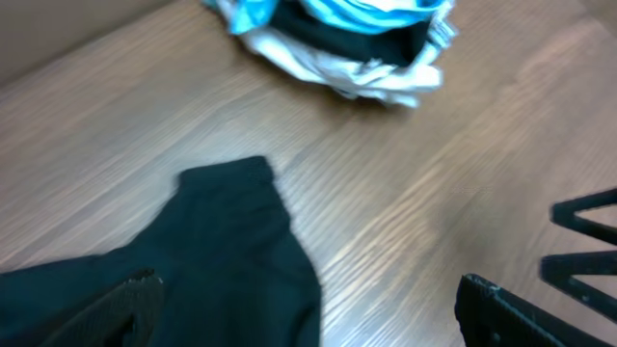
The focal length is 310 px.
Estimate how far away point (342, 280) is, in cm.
35.0
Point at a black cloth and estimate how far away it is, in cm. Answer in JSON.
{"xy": [219, 249], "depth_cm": 32.8}
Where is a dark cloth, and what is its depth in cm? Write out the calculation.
Position in the image: (395, 46)
Endpoints: (270, 21), (423, 46)
Span in the image = √((423 - 270)² + (46 - 21)²) = 155 px
True span ≈ 16.0 cm
Depth = focal length × true span / span in the image = 310 × 16.0 / 155 = 32.0 cm
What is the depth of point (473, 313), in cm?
8.6
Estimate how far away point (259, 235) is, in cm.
34.1
